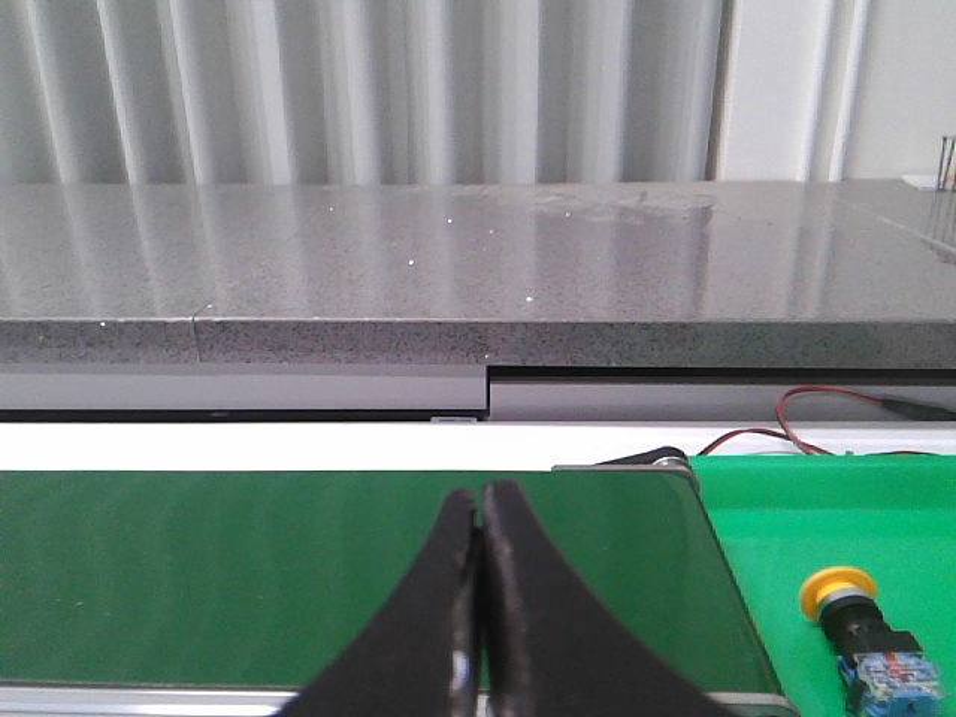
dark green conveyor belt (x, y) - (299, 569)
